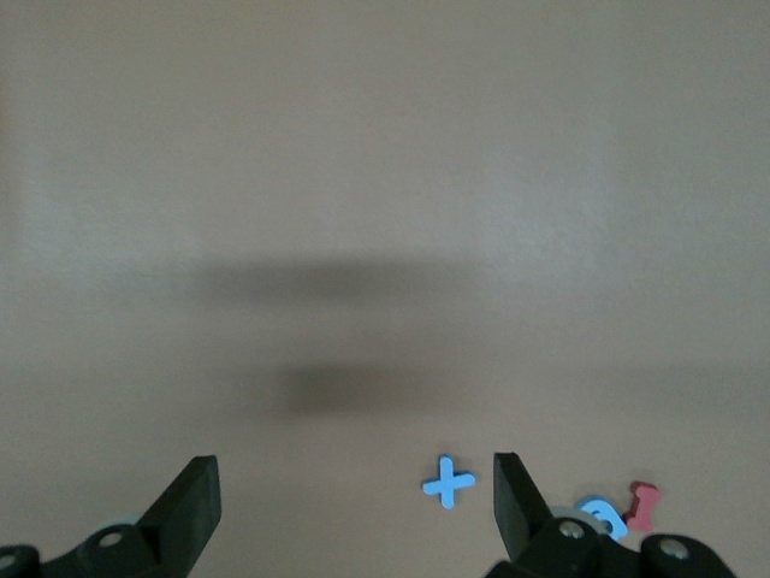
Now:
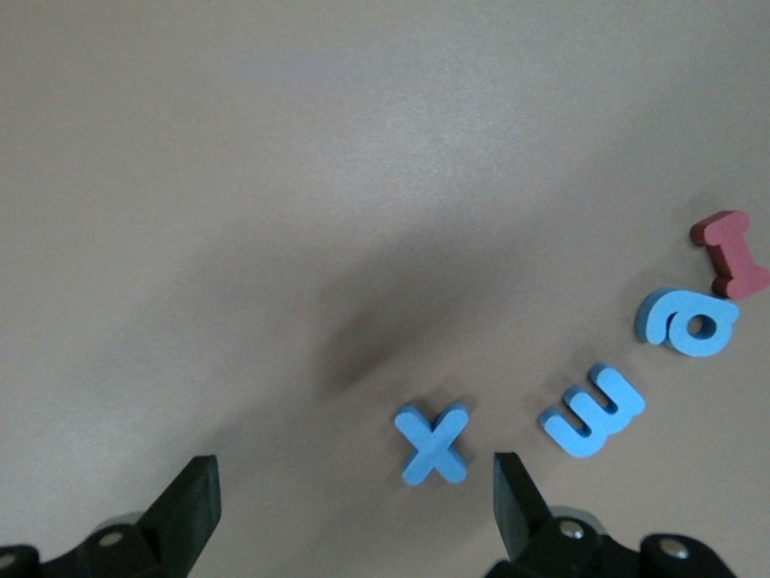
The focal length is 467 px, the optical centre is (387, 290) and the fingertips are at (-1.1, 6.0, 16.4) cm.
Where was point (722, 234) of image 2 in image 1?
[644, 495]
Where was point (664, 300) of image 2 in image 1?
[598, 502]
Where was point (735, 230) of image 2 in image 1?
[651, 498]
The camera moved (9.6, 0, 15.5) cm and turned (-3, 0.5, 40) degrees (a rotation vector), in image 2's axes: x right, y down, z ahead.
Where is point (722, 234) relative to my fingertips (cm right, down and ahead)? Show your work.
In image 1: (644, 495)
Lens distortion: small
Without the rotation = (644, 495) rotated by (3, -0.5, -40) degrees = (699, 261)
Parallax in y = 261 − 234 = 27 px
Pixels from centre = 261 − 290 = -29 px
Depth = (focal length × move down − pixels from centre × move ahead) / parallax = (467 × 0 − (-29) × 15.5) / 27 = (0 − (-449.5)) / 27 = 449.5 / 27 = 16.6 cm
Right of the camera ≈ 12.0 cm
Down from the camera ≈ -2.1 cm
Offset = (right, down, depth) − fingertips = (12.0, -2.1, 16.6) − (-1.1, 6.0, 16.4) = (13.1, -8.1, 0.2) cm
Would closing now pinch that exact spot? no
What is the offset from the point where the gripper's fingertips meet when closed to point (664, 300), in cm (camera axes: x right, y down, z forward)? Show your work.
In image 1: (598, 502)
Lens distortion: small
Without the rotation = (598, 502) rotated by (3, -0.5, -40) degrees = (668, 295)
Parallax in y = 295 − 300 = -5 px, too small to triangulate
Depth by eye ≈ 17.7 cm
Right of the camera = (x − centre x) × depth / focal length = (664 − 387) × 17.7 / 467 = 10.5 cm
Down from the camera = (y − centre y) × depth / focal length = (300 − 290) × 17.7 / 467 = 0.4 cm
Offset = (right, down, depth) − fingertips = (10.5, 0.4, 17.7) − (-1.1, 6.0, 16.4) = (11.6, -5.6, 1.3) cm
Would closing now pinch that exact spot? no
